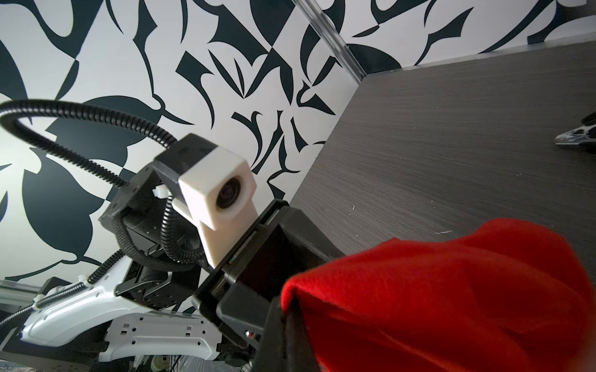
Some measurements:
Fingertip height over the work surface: 0.33m
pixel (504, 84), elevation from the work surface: 0.00m
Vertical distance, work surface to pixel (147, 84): 0.50m
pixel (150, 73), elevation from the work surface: 0.50m
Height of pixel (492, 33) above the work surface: 0.02m
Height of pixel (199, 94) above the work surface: 0.39m
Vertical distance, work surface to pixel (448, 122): 0.00m
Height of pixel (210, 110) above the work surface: 0.35m
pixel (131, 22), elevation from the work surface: 0.57m
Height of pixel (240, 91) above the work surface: 0.30m
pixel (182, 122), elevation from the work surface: 0.39m
